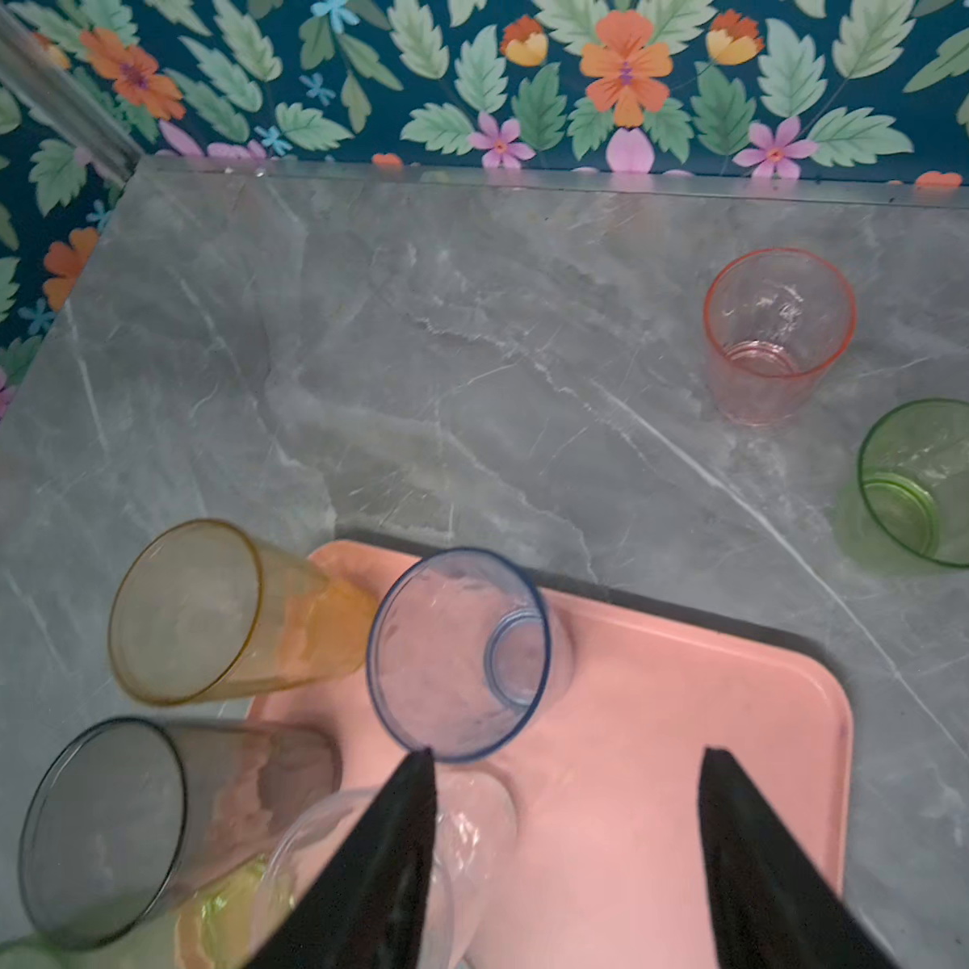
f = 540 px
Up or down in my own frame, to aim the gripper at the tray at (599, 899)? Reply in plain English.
It's down.
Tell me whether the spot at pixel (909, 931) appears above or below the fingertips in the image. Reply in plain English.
The spot at pixel (909, 931) appears below the fingertips in the image.
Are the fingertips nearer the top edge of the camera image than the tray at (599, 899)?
Yes.
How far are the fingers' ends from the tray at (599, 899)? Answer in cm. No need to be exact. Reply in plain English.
I estimate 29 cm.
